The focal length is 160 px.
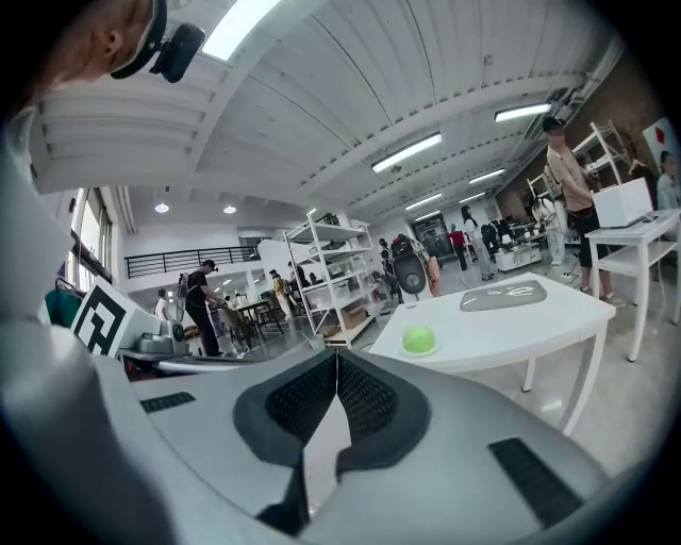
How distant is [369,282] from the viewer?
3.457m

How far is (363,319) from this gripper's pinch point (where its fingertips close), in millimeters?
2642

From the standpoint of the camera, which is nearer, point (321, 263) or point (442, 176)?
point (321, 263)

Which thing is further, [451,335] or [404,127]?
[404,127]

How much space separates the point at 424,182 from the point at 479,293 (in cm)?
459.0

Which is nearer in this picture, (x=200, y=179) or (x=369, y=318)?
(x=200, y=179)

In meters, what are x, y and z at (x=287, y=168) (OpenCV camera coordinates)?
(-0.826, -1.615, 2.280)

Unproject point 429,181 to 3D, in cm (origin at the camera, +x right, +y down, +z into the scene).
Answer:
(260.6, -253.9, 396.8)

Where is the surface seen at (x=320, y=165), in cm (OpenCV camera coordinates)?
(-31.3, -175.8, 244.6)

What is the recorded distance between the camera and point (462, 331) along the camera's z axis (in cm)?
44.0

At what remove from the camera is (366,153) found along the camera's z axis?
214.0 cm

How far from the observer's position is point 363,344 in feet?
6.987

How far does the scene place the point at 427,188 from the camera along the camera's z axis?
14.693 feet

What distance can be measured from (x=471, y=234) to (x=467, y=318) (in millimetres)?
3287

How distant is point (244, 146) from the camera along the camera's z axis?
1.552 meters

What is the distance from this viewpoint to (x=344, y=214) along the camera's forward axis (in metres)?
4.080

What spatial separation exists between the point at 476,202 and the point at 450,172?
1943mm

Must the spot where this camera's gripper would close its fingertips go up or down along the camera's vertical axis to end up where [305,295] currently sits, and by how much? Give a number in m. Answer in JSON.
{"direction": "down", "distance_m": 0.357}

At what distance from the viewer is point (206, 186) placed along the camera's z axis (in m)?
1.710

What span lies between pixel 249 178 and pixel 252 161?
12.94 inches

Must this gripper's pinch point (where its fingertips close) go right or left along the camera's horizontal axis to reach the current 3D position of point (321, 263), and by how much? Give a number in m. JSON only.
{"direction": "left", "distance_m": 0.224}

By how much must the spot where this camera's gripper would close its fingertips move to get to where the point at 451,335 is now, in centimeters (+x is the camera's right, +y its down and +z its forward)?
(37.7, 16.7, 33.9)

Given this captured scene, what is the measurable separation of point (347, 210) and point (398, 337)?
4.285m

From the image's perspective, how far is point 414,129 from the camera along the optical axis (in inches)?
67.09

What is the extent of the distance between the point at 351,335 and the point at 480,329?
193.5cm

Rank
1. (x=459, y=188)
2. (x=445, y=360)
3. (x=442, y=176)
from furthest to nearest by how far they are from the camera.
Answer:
(x=459, y=188)
(x=442, y=176)
(x=445, y=360)

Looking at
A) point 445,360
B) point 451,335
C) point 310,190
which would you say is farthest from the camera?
point 310,190
